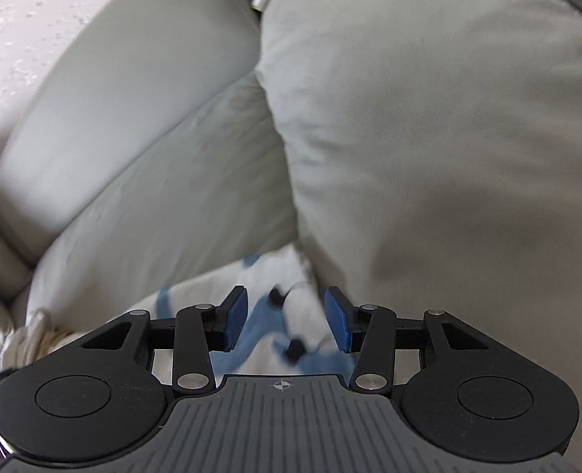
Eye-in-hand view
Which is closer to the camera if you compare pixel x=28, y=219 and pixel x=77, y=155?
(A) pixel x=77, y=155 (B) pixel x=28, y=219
A
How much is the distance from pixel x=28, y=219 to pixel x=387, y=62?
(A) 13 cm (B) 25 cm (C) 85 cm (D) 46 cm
C
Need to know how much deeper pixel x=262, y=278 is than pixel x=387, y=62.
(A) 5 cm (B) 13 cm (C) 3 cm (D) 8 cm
A
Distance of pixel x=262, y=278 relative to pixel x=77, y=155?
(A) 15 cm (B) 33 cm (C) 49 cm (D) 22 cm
C
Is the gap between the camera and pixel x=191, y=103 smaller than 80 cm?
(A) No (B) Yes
B
